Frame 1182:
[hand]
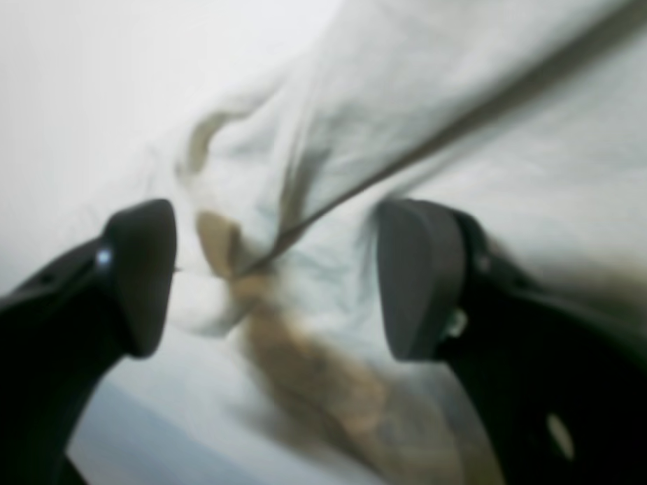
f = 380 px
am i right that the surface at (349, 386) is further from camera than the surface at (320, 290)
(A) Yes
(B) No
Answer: A
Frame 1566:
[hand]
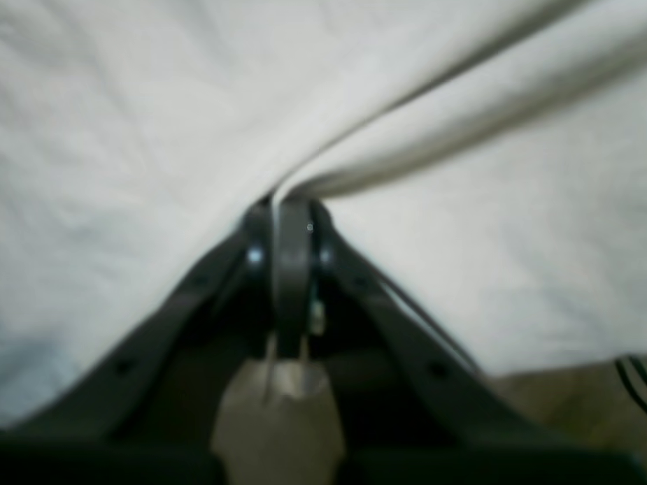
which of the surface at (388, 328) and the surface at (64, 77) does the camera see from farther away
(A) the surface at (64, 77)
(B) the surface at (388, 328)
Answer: A
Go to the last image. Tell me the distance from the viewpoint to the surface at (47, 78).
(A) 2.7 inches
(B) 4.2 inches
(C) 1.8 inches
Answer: B
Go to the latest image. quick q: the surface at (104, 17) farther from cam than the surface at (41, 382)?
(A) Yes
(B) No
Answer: B
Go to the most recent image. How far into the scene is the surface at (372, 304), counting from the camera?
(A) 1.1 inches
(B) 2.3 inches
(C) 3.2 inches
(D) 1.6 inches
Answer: C
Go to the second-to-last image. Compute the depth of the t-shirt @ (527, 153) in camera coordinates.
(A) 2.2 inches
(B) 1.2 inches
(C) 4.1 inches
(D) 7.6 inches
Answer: C
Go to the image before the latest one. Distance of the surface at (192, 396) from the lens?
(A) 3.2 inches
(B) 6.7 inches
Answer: B
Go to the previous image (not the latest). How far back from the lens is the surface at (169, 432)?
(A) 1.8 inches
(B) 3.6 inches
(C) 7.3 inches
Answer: C
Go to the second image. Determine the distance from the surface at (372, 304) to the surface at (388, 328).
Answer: 0.3 inches
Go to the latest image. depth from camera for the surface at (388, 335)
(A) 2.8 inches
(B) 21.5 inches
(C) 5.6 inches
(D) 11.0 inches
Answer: A
